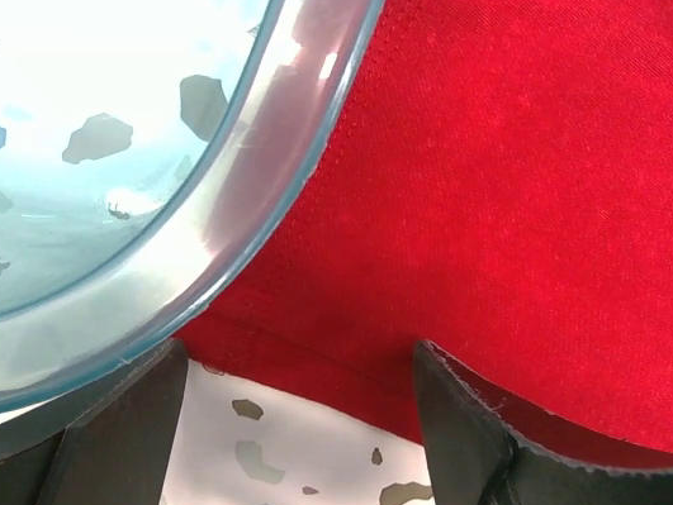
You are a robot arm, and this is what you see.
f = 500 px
Input: distance from camera to the spot at pixel (624, 91)?
Output: 151 millimeters
Input: Next, the distance between the spot at pixel (530, 252) and the spot at pixel (441, 34).
Output: 71 millimeters
Input: Please compute the straight-line distance between the spot at pixel (403, 396) and the spot at pixel (644, 270).
Output: 86 millimeters
Input: Would you say the spot at pixel (441, 34) sits under 100 millimeters away from the camera? Reply YES or NO.
Output: NO
Input: Please verify whether the lens is less than 300 millimeters from the spot at pixel (530, 252). Reply YES or NO.
Output: YES
Input: If you stretched a string from the spot at pixel (529, 395) straight to the spot at pixel (57, 275), how long would it be?
Output: 155 millimeters
